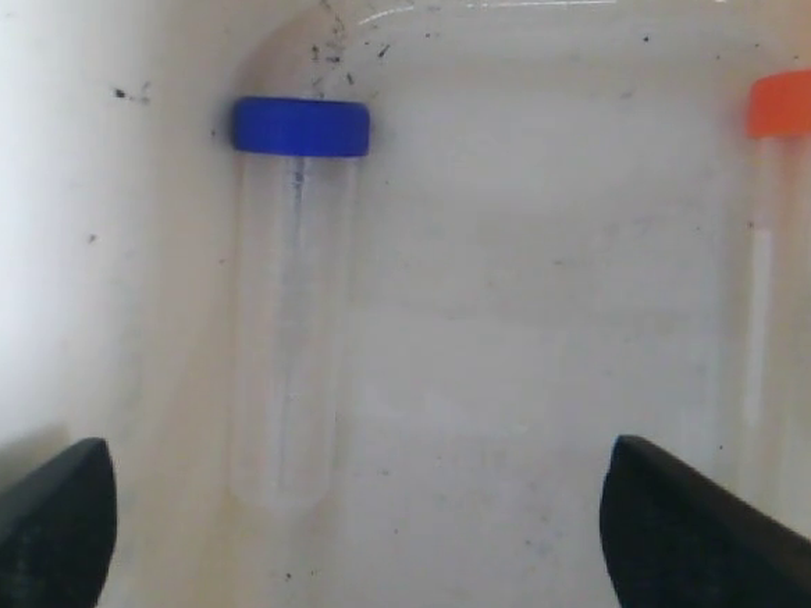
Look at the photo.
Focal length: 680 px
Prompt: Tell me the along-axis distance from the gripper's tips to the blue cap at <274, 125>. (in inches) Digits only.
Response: 2.8

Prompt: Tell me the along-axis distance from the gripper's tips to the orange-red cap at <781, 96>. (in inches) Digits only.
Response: 2.3

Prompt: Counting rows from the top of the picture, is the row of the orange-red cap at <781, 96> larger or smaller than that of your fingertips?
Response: smaller

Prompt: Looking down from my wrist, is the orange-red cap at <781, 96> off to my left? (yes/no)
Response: no

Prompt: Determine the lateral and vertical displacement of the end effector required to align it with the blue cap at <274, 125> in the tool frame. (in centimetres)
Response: left: 2.0; up: 5.4

